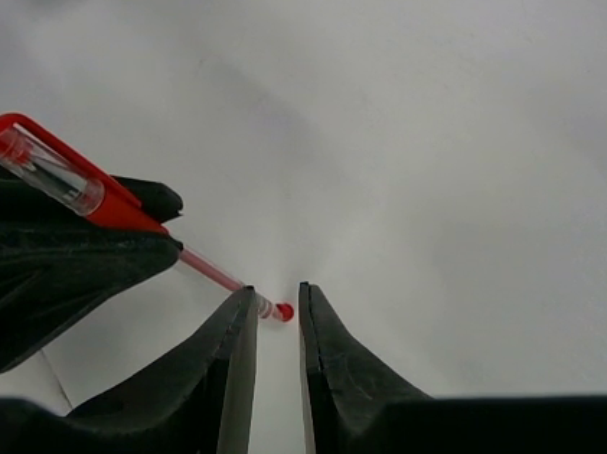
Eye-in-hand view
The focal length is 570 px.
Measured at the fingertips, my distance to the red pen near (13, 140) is 7.6 centimeters.
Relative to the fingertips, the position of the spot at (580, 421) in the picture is lower.
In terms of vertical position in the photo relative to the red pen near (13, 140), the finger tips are further down.
